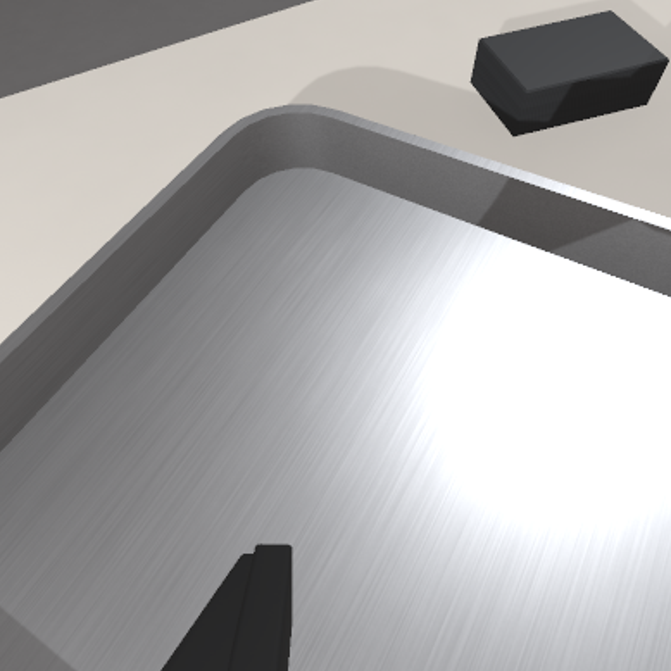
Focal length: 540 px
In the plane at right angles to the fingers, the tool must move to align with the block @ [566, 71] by 3 inches right and 5 inches up.
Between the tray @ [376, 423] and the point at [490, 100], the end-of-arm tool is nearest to the tray @ [376, 423].
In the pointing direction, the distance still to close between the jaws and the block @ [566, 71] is 6 inches.
